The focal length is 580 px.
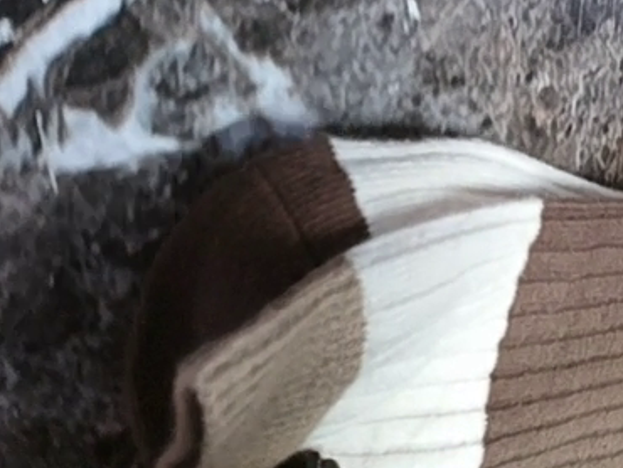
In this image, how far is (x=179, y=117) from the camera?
0.276 feet

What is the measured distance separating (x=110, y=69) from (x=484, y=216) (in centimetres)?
6.5

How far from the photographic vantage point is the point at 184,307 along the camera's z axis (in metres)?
0.08

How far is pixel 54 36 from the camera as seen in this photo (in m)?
0.07

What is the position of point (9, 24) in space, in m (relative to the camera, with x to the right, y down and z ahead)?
(-0.044, -0.029, 0.072)

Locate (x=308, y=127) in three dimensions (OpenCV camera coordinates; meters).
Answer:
(0.000, -0.017, 0.093)

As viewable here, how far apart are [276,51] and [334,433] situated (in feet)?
0.21

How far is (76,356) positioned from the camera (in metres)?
0.08

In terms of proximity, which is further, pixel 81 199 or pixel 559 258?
pixel 559 258

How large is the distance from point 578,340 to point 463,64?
6.4 centimetres

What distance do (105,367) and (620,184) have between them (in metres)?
0.12

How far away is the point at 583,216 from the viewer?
0.11 meters

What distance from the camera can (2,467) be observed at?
8.1 centimetres

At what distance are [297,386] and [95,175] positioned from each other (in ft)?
0.14

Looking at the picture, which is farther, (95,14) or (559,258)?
(559,258)

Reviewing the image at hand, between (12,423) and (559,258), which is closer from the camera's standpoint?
(12,423)

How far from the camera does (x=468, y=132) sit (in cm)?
10.7

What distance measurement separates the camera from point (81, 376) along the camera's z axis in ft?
0.28

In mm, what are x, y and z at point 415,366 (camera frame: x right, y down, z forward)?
(18, 23, 99)

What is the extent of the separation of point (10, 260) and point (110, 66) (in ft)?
0.11

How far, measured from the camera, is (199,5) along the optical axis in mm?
83
